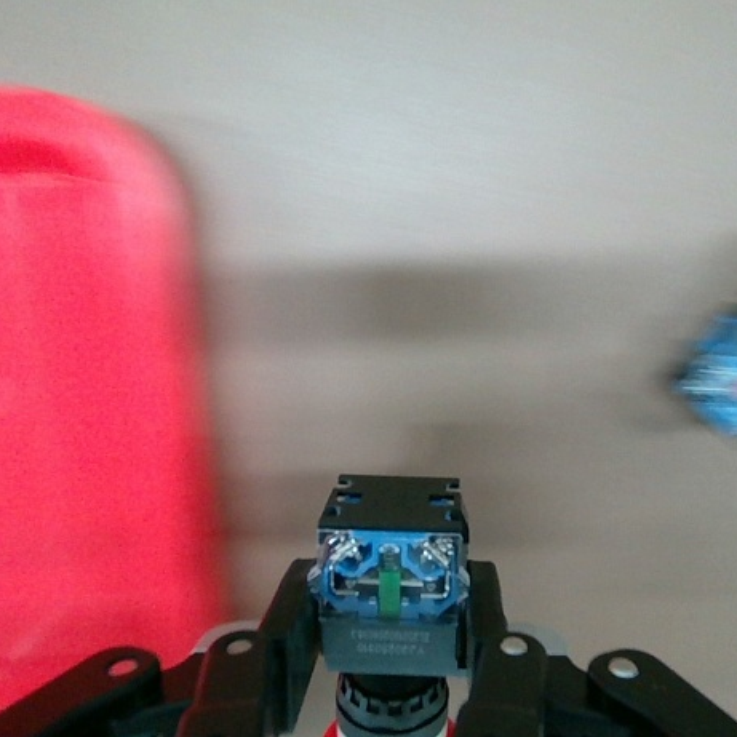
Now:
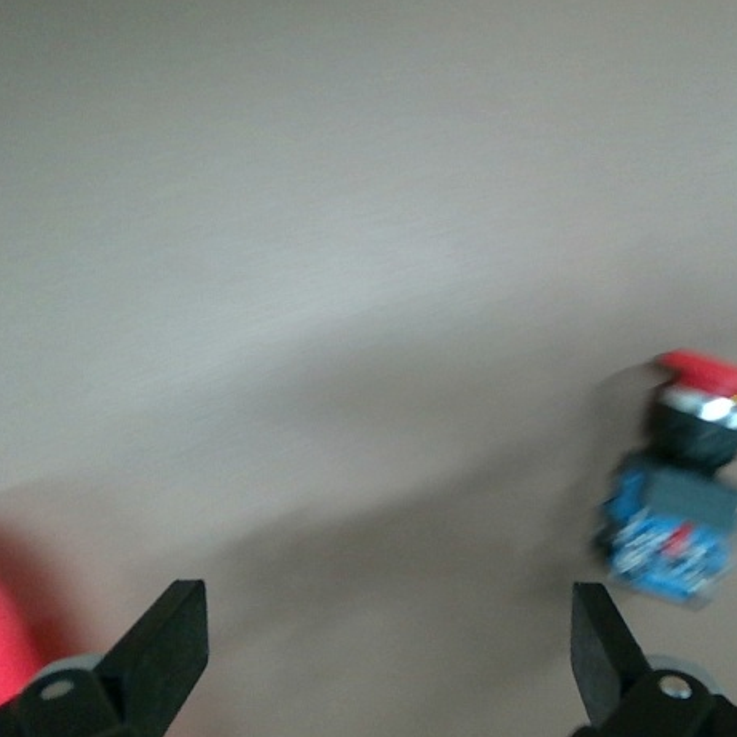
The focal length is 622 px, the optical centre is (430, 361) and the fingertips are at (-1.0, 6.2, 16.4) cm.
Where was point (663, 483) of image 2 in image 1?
out of view
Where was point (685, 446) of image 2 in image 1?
out of view
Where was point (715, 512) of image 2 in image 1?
out of view
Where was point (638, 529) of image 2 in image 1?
[721, 359]
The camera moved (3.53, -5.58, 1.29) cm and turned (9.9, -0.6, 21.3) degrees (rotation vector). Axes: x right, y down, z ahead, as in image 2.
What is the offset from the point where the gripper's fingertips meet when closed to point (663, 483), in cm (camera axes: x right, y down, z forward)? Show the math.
In image 1: out of view, so can't triangulate
Depth by eye ~ 19.9 cm
Right of the camera = (x - centre x) * depth / focal length = (663 - 430) * 19.9 / 622 = 7.5 cm
Down from the camera = (y - centre y) * depth / focal length = (483 - 361) * 19.9 / 622 = 3.9 cm
Offset = (right, down, depth) - fingertips = (7.5, 3.9, 19.9) - (-1.0, 6.2, 16.4) = (8.5, -2.3, 3.5) cm
Between the fingers? no
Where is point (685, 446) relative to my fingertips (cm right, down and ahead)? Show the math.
In image 1: out of view, so can't triangulate
Depth by eye ~ 20.0 cm
Right of the camera = (x - centre x) * depth / focal length = (685 - 430) * 20.0 / 622 = 8.2 cm
Down from the camera = (y - centre y) * depth / focal length = (446 - 361) * 20.0 / 622 = 2.7 cm
Offset = (right, down, depth) - fingertips = (8.2, 2.7, 20.0) - (-1.0, 6.2, 16.4) = (9.2, -3.5, 3.6) cm
Between the fingers? no
